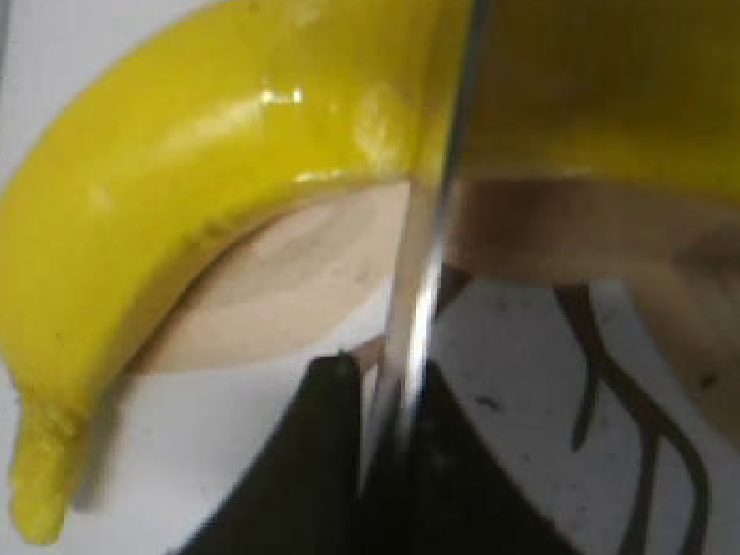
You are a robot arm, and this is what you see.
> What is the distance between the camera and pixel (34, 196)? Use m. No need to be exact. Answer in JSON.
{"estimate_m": 0.13}
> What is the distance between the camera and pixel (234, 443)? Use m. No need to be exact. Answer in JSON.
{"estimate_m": 0.16}
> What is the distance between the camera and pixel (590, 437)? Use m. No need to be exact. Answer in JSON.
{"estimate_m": 0.14}
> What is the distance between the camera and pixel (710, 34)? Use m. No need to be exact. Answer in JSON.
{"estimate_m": 0.11}
